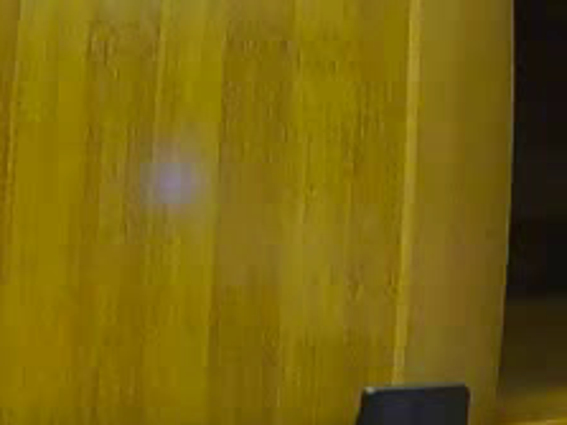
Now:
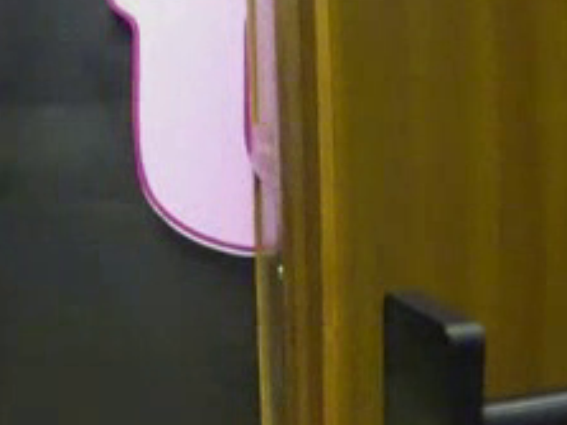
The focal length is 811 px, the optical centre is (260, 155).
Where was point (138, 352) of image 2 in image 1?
out of view
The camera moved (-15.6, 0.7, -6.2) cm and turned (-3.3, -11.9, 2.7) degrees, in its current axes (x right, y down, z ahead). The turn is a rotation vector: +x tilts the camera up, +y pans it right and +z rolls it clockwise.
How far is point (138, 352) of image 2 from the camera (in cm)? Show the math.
Same point in image 1: out of view, so can't triangulate
Estimated depth ≈ 72.0 cm
